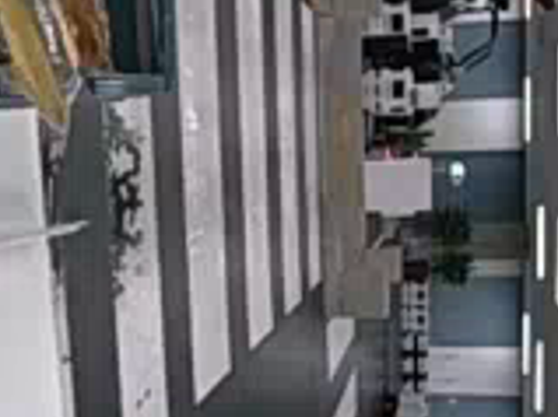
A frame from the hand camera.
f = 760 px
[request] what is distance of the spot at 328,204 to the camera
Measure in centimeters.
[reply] 680.2cm.
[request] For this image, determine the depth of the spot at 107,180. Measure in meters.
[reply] 2.469m.
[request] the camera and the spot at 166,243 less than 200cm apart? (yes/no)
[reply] No.
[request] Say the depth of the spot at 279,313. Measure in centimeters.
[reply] 487.6cm.
